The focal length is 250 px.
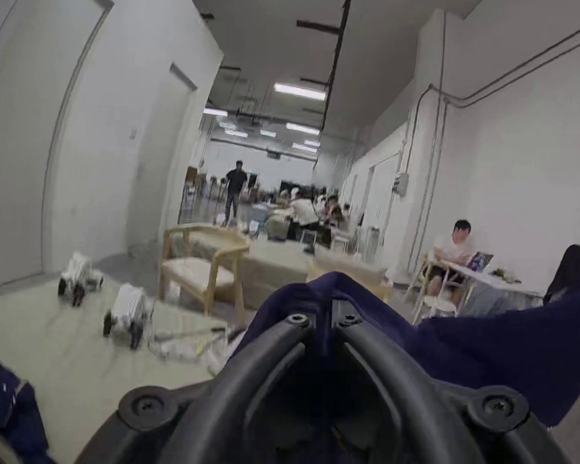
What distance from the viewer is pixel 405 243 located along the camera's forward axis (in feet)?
11.52

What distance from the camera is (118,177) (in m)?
2.19

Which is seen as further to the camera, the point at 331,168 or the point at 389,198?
the point at 331,168

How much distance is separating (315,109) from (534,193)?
26.660 ft

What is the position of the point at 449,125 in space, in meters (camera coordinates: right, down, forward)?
(2.531, -1.686, 3.154)

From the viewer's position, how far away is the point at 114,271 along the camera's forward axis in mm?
2055

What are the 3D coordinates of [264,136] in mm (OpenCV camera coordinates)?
(-867, -3049, 7553)

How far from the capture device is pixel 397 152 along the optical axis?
4.47 metres

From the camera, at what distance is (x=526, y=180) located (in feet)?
5.66

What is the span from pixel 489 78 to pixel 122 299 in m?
4.51

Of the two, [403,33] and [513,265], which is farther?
[403,33]

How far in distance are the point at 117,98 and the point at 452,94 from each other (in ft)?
15.23

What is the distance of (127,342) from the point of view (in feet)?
2.37

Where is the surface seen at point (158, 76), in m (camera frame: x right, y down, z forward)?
(-1.531, -1.656, 2.162)

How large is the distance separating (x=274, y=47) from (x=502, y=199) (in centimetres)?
702.4

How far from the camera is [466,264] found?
2.27 meters

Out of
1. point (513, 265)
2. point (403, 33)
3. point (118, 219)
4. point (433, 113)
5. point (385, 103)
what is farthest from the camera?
point (385, 103)

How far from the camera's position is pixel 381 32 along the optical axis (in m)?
4.14

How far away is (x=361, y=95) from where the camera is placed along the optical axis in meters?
7.56

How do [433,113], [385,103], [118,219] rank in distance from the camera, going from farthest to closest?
[385,103] > [433,113] > [118,219]

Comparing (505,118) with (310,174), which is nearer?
(505,118)

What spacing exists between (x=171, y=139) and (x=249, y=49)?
547.4 centimetres

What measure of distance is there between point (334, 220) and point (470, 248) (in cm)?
423.1
